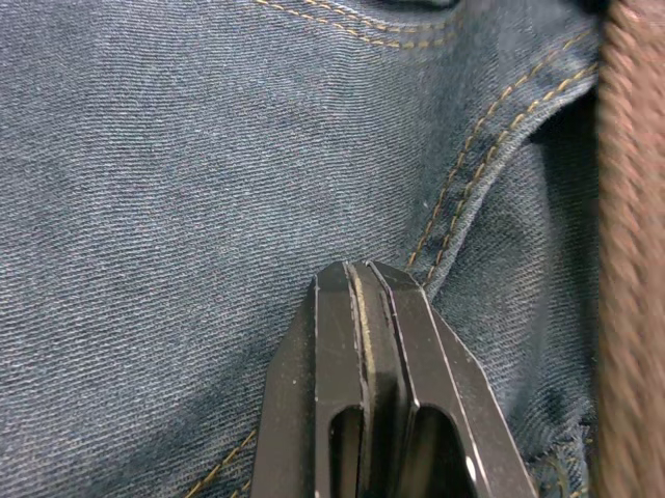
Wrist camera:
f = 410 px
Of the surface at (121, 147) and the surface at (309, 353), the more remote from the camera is the surface at (121, 147).
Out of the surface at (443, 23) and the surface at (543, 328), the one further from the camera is the surface at (443, 23).
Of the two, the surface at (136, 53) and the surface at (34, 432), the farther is the surface at (136, 53).
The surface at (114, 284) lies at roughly 85 millimeters from the camera.
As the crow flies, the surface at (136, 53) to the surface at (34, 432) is 87 millimeters.
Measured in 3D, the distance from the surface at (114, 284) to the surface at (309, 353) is 48 millimeters.
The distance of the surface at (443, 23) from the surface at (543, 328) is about 96 millimeters.
